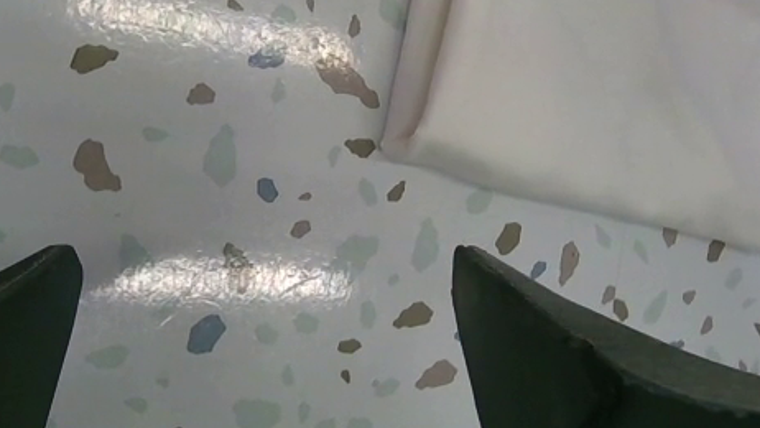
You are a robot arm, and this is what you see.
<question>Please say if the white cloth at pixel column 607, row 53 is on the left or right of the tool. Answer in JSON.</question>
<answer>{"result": "right"}</answer>
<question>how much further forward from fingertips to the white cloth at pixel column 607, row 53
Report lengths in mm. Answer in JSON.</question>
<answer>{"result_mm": 133}</answer>
